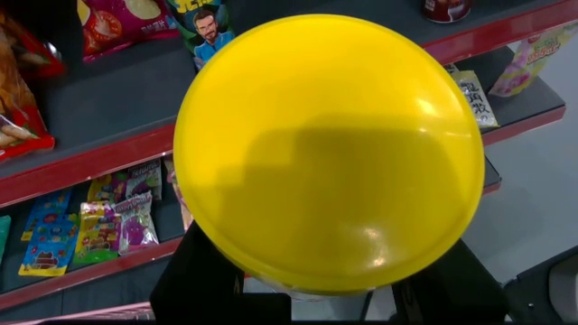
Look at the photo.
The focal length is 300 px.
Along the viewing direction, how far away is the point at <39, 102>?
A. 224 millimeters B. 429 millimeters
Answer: B. 429 millimeters
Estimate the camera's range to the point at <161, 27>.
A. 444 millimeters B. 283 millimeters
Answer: A. 444 millimeters
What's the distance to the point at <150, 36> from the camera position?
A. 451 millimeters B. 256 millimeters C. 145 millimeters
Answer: A. 451 millimeters
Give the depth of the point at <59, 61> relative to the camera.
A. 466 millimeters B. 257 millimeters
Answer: A. 466 millimeters
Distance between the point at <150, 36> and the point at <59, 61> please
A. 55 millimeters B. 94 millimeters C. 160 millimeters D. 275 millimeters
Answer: C. 160 millimeters
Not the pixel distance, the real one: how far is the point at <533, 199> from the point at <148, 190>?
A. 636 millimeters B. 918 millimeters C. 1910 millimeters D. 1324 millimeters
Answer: D. 1324 millimeters
